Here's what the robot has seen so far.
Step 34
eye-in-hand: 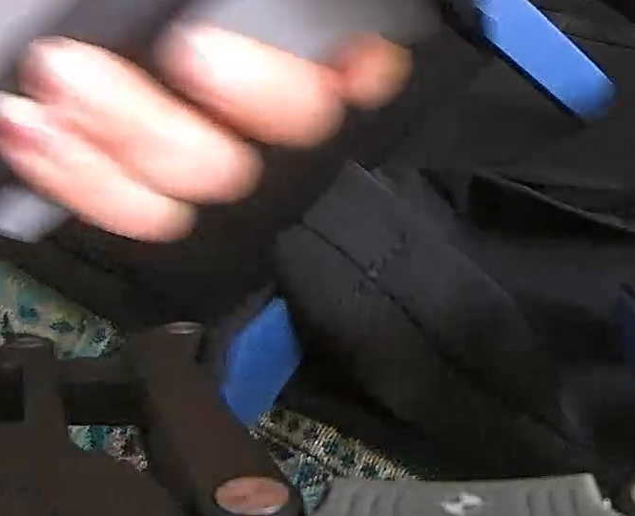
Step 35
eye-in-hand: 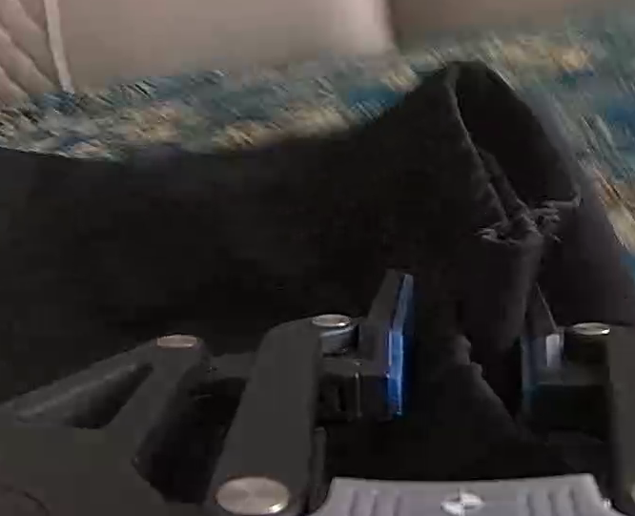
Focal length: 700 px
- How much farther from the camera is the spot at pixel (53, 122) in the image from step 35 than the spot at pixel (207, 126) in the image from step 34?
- 39.1 cm
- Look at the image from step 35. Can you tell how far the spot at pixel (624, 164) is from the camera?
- 24.2 cm
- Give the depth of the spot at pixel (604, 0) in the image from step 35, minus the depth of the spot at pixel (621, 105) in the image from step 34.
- 30.4 cm
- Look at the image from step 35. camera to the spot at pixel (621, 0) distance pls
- 52.1 cm
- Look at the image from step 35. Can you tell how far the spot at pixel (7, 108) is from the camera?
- 58.1 cm
